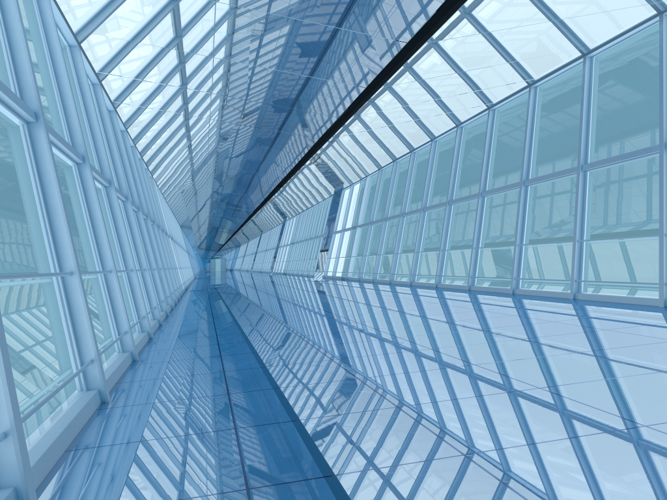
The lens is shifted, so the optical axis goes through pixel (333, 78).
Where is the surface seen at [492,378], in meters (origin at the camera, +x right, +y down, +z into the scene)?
(1.17, 2.22, 4.07)

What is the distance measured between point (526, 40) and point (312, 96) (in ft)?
12.3

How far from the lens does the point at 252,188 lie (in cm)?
2152

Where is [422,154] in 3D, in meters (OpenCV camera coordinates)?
(6.36, 5.46, 39.43)

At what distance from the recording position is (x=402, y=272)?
111 feet

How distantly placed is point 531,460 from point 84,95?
26.3 ft

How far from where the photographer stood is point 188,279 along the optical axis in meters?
23.2

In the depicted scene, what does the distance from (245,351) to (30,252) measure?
15.5 meters

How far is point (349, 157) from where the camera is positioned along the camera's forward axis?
17099mm

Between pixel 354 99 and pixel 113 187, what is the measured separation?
13.7 feet

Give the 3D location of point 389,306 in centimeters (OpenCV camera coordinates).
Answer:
(103, 423, 1020)

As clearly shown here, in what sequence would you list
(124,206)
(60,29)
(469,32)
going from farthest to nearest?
1. (124,206)
2. (60,29)
3. (469,32)

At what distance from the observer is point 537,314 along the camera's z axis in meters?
7.62

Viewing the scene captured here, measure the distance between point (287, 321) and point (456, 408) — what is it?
6054 millimetres

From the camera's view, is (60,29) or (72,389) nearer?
(60,29)

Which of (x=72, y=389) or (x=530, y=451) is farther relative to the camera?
(x=72, y=389)

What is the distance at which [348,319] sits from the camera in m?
8.52

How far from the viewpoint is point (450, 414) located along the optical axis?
325 centimetres

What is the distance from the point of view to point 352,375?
4483 millimetres

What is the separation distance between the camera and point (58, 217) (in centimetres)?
447

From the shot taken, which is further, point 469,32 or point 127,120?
point 127,120

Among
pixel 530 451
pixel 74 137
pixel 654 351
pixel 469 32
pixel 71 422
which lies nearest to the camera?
pixel 530 451

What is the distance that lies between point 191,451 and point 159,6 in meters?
5.40
